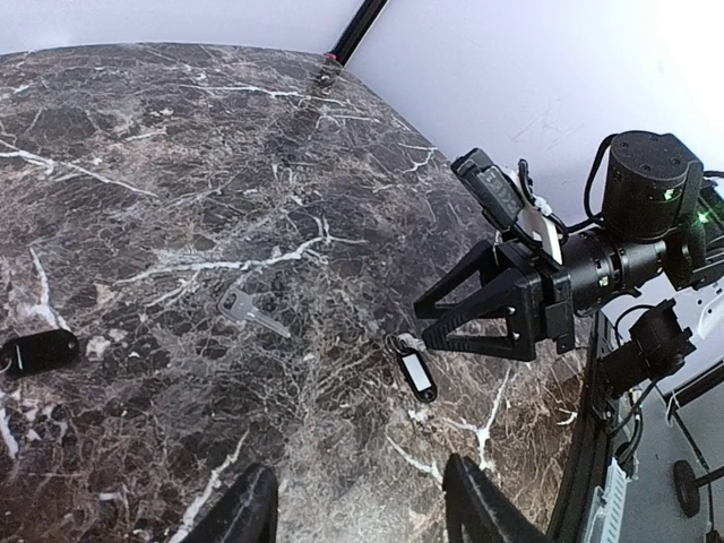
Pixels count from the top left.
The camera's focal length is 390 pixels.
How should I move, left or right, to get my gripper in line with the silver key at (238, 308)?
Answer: left
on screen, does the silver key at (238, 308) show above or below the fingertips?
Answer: above
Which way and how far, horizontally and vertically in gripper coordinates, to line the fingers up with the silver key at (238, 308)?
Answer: 80 mm to the left, then 36 mm down
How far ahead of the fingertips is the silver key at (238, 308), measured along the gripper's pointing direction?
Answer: 157 mm
